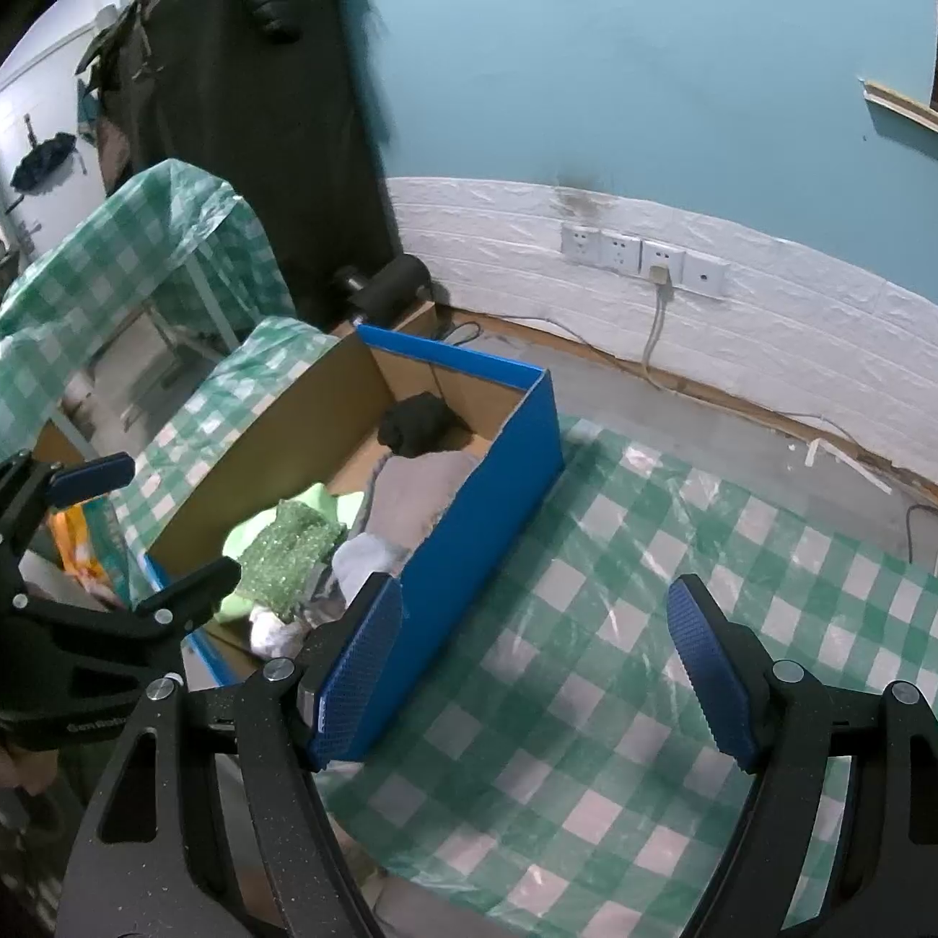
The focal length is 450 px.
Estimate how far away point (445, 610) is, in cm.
28.7
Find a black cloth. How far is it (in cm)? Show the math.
Position in the image: (415, 425)
Edges: (388, 447), (445, 403)
Size in the image = √((445 - 388)² + (447 - 403)²) = 72 px
True size ≈ 6.7 cm
Distance from the camera = focal length × true size / size in the image = 450 × 6.7 / 72 = 41.9 cm
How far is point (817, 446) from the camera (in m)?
0.819
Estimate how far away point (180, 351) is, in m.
1.209
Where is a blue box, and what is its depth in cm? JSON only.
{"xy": [319, 431], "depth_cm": 40.3}
